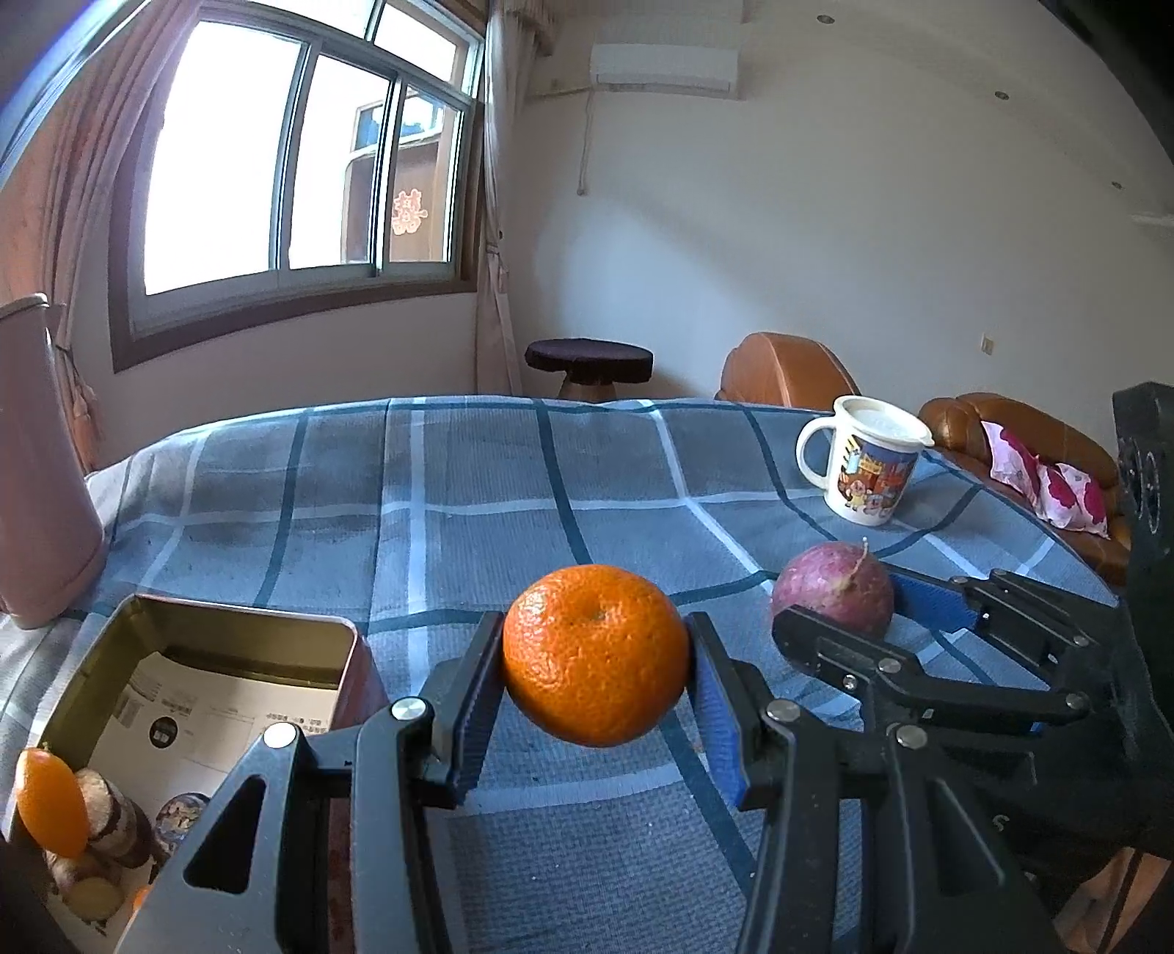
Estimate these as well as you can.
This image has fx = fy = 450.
Dragging both straight at the camera, does the dark stool at (593, 365) reach it before the small orange fruit at (593, 643)?
no
Reading the picture as a north-up map, is the small orange fruit at (593, 643) further south than the dark stool at (593, 365)?
yes
